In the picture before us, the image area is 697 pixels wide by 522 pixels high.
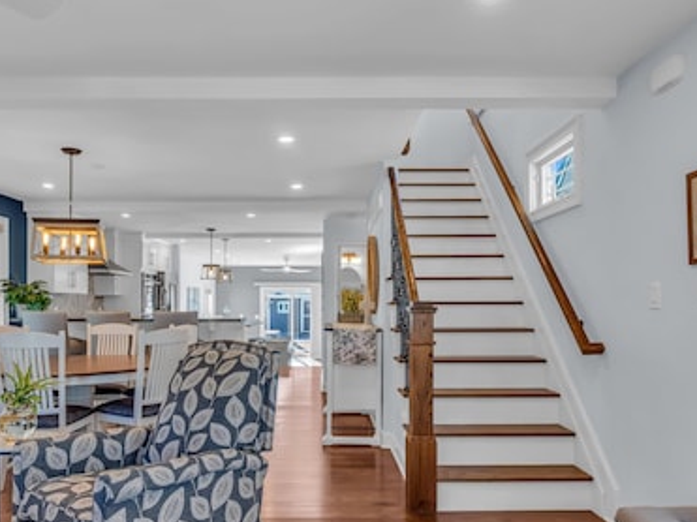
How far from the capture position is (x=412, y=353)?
338cm

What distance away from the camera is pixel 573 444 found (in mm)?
3540

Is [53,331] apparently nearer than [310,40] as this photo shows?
No

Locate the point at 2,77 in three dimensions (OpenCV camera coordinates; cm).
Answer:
(-191, -100, 315)

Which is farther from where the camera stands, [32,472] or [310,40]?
[310,40]

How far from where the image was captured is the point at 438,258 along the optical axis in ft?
16.2

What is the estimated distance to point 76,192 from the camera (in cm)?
648

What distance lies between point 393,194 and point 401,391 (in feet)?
5.40

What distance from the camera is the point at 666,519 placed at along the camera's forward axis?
200cm

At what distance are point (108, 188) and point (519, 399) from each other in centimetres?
488

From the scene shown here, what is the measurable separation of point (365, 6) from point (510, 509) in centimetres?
280

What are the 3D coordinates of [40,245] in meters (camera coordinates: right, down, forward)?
(-2.44, -0.12, 4.43)

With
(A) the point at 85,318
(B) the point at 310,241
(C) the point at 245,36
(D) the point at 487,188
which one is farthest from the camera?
(B) the point at 310,241

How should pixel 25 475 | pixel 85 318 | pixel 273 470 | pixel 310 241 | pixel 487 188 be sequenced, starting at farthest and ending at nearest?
pixel 310 241 → pixel 85 318 → pixel 487 188 → pixel 273 470 → pixel 25 475

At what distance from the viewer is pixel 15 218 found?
6.84 meters

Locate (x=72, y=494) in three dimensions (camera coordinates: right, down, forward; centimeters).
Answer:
(-108, 92, 212)

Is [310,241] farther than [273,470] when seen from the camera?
Yes

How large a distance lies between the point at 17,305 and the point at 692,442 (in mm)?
6699

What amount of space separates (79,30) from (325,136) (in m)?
2.08

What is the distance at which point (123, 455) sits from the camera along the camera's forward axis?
2564 millimetres

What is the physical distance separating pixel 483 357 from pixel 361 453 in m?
1.35

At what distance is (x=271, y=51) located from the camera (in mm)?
2897

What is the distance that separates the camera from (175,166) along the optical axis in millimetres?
5338
